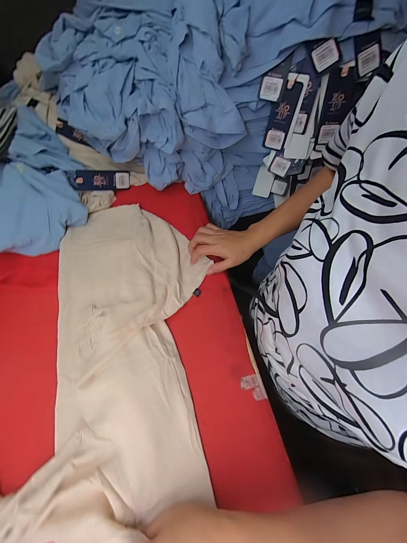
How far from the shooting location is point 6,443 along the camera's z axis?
0.365 metres

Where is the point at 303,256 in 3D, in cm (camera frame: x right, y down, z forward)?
(10.6, -1.6, 24.9)

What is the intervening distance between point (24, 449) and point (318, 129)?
750 mm

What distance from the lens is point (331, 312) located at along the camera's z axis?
22.7 centimetres

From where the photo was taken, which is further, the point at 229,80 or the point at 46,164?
the point at 46,164

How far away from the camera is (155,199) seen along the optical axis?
1.846 ft

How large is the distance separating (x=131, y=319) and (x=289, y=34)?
51.2 cm

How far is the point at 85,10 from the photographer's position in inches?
16.60

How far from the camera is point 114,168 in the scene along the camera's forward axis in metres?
0.584

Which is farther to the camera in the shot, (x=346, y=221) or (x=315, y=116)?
(x=315, y=116)

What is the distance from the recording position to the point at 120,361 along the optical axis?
0.372m

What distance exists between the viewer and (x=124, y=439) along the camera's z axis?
1.095ft

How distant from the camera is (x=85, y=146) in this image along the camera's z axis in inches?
22.06

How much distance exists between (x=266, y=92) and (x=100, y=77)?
29.7 centimetres

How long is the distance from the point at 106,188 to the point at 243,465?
597 millimetres

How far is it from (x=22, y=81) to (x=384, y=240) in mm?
861

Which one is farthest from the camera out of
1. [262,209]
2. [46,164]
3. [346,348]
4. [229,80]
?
[262,209]

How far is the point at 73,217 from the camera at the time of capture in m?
0.504

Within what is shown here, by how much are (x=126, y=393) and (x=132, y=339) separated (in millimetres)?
78

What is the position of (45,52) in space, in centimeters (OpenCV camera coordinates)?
(-29.8, -41.3, 44.1)

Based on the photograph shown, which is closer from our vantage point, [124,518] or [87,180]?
[124,518]

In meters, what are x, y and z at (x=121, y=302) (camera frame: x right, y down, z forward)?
(-0.148, 0.056, 0.425)

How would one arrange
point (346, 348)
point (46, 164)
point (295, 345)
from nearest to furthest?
point (346, 348) < point (295, 345) < point (46, 164)
